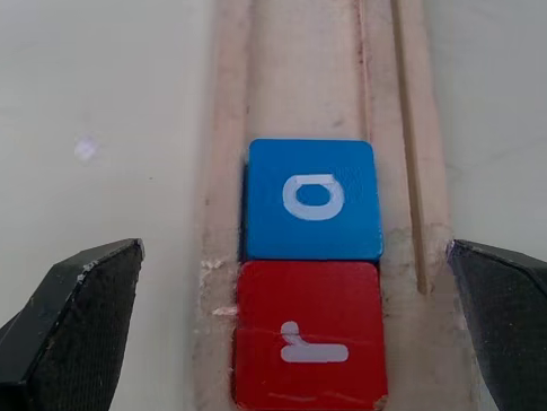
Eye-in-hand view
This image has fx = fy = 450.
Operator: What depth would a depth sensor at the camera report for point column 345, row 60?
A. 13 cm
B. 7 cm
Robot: A
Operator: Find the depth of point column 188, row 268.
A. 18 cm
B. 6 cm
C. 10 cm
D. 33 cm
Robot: C
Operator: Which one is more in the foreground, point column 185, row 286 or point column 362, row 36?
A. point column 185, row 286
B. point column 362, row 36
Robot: A
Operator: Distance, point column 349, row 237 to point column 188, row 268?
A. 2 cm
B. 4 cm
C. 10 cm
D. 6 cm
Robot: B
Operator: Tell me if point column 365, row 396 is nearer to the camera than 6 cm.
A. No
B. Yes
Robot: A
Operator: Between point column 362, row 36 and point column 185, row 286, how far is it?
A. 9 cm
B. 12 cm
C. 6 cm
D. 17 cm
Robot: A
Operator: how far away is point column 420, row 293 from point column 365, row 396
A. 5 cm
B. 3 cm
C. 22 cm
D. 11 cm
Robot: B
